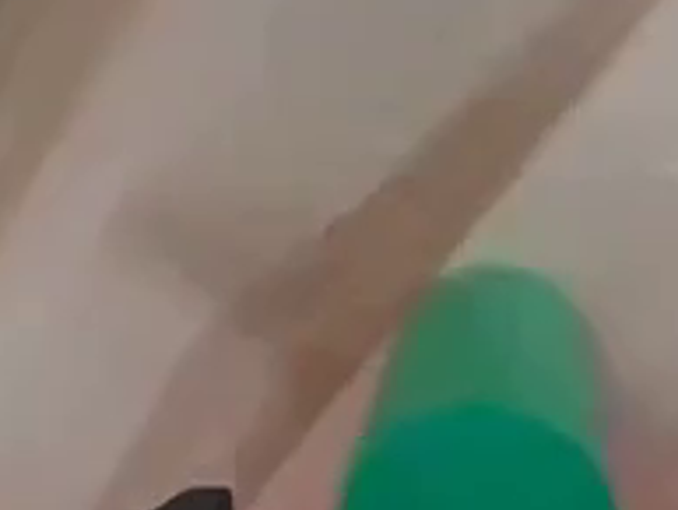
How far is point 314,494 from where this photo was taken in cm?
18.2

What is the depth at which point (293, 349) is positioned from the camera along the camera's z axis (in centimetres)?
17.7

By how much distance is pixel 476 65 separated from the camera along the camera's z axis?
0.537ft

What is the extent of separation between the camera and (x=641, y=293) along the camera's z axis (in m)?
0.167

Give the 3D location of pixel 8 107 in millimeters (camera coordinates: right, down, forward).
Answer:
(-49, -22, 176)

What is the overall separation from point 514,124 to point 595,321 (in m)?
0.032

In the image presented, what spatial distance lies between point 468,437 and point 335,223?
0.066m

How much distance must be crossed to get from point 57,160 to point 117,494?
0.055 m

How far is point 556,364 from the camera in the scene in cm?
13.2

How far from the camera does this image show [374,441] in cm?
11.3

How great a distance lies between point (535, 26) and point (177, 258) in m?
0.064

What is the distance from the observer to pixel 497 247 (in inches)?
6.65

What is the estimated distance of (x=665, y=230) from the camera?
164 mm

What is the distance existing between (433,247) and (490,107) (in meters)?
0.022

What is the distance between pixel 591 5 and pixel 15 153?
0.088 meters

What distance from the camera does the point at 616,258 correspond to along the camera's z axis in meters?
0.166

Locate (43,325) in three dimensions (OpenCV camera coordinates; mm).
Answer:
(-46, 11, 183)

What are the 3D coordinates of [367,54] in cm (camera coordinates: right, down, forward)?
(0.4, -2.8, 16.6)
